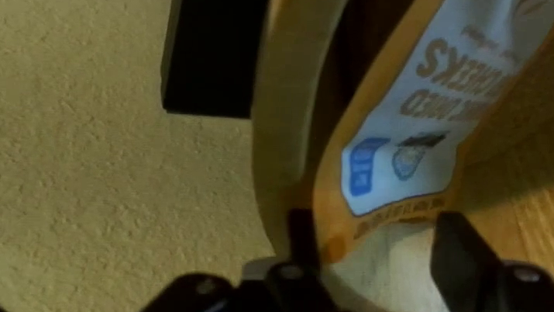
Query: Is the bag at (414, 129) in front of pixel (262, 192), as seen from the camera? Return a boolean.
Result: False
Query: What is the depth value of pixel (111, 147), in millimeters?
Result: Pixel (111, 147) sits about 294 mm away.
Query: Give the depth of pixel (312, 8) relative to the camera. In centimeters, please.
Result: 12.0 cm or so.
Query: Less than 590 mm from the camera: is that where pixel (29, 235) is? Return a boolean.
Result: True
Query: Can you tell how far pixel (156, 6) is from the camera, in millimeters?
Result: The camera is 402 mm from pixel (156, 6).
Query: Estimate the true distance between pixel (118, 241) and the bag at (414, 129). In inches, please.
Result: My estimate is 5.6 in.
